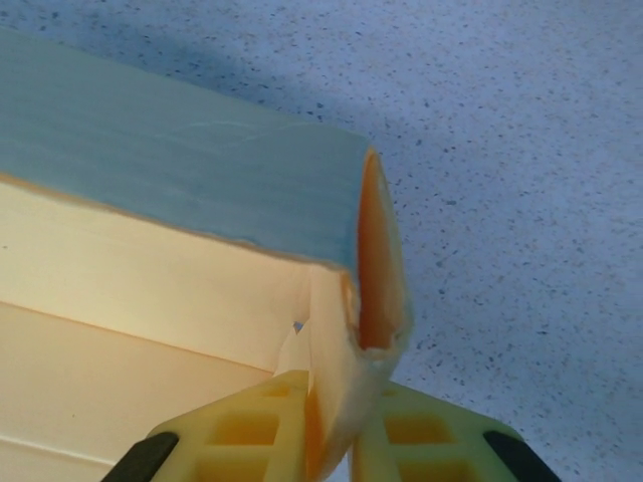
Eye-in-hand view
<question>distance from camera to the surface at (x=302, y=55)? A rough figure will do.</question>
<answer>roughly 27 cm</answer>
<question>Compute the depth of the surface at (x=493, y=266) in camera coordinates. A rough figure will do.</question>
<answer>roughly 26 cm</answer>
<question>Which one is more distant from the lens: the surface at (x=597, y=16) or the surface at (x=518, y=380)?</question>
<answer>the surface at (x=597, y=16)</answer>
<question>Could you figure out which of the surface at (x=538, y=172) and the surface at (x=448, y=305) is farther away?</question>
<answer>the surface at (x=538, y=172)</answer>
<question>i need the depth for the surface at (x=427, y=142)
A rough figure will do.</question>
<answer>roughly 27 cm</answer>
